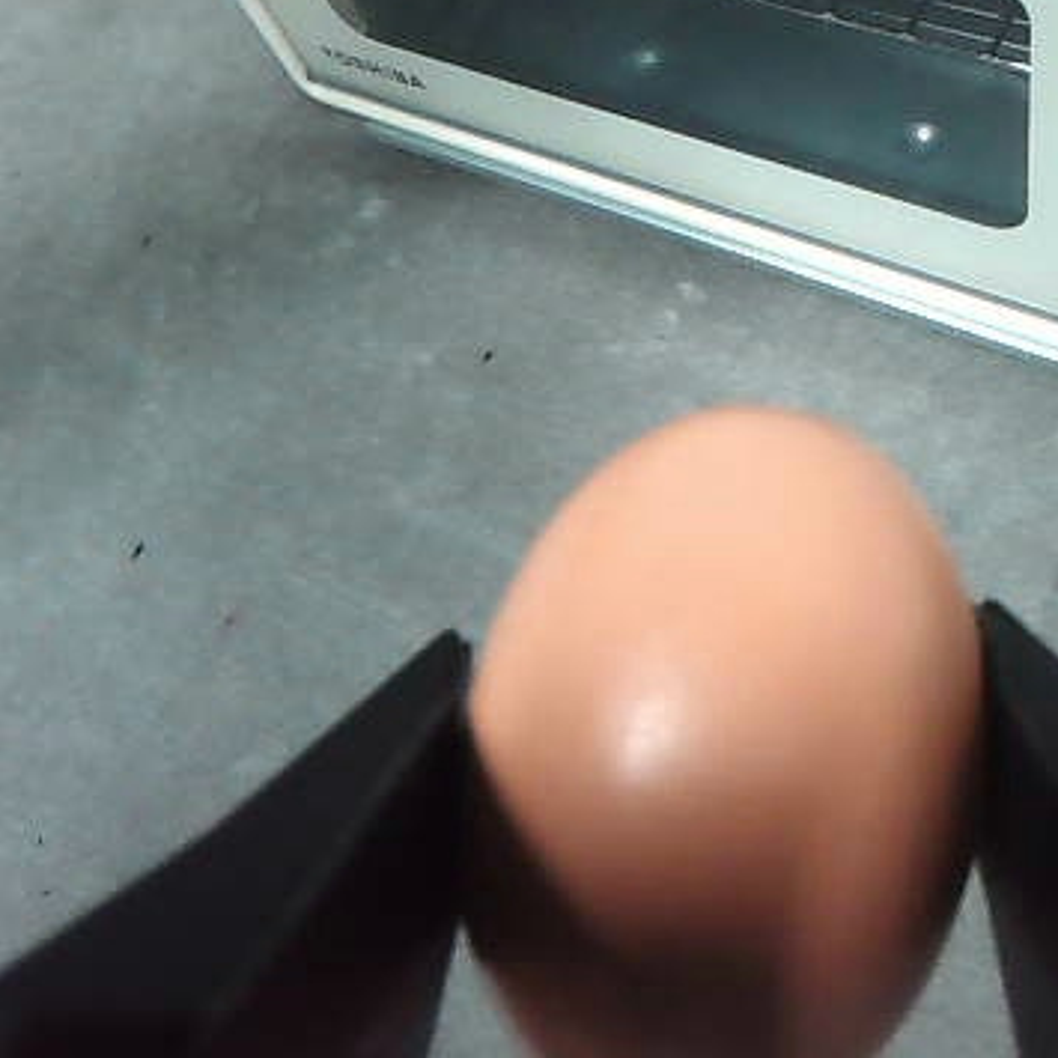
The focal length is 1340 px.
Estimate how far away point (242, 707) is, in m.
0.39
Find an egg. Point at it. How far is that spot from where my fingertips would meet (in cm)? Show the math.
Where the fingertips would meet: at (722, 661), depth ≈ 12.3 cm
Egg: at (725, 692), depth ≈ 9.2 cm
Forward = object depth - fingertip depth = 9.2 - 12.3 = -3.1 cm
Right of the fingertips ≈ 0.0 cm
Down from the fingertips ≈ -0.5 cm
Total distance = √(forward² + right² + down²) = √((-3.1)² + 0.0² + (-0.5)²) = 3.1 cm
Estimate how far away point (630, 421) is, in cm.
41.3
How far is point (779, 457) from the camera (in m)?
0.10
